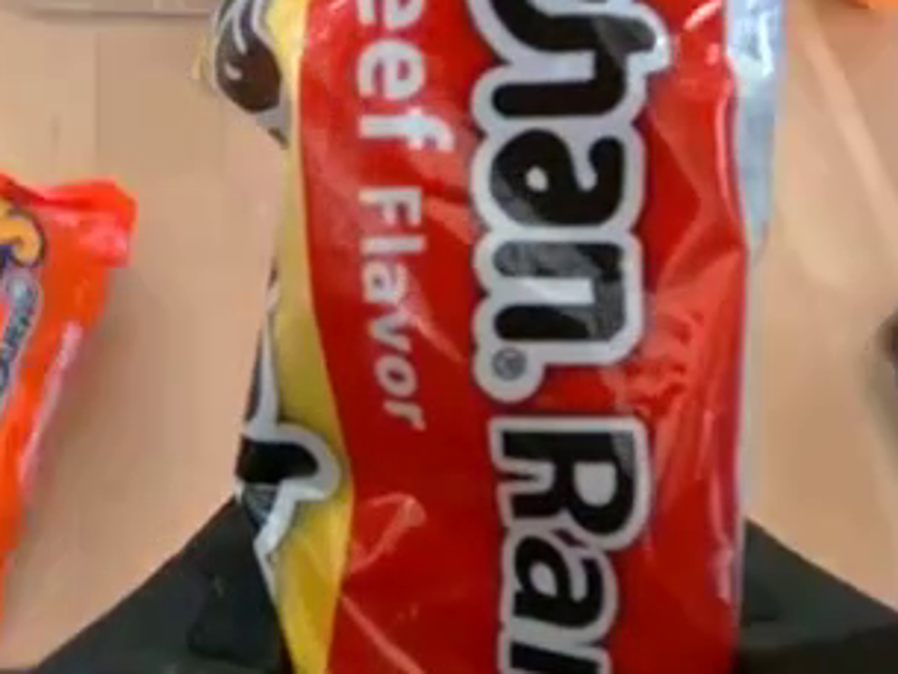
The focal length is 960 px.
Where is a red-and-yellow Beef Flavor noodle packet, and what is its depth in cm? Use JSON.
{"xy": [519, 239], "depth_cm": 6.3}
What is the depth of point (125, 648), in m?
0.060
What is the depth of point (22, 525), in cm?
26.6
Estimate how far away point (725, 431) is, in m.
0.062
